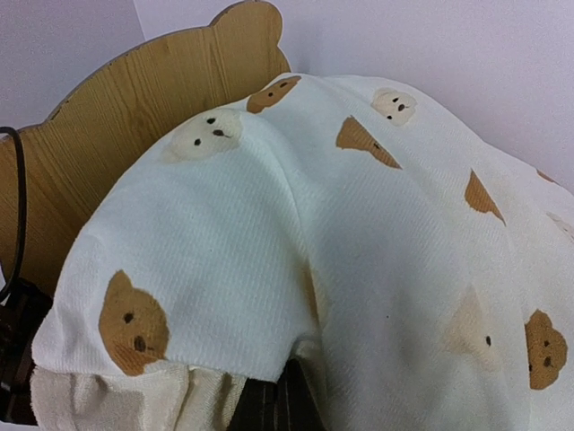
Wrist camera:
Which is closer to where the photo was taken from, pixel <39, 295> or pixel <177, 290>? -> pixel <177, 290>
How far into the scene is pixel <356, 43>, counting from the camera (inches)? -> 14.3 in
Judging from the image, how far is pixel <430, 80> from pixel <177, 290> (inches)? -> 15.6 in
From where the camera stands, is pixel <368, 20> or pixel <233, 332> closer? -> pixel <233, 332>
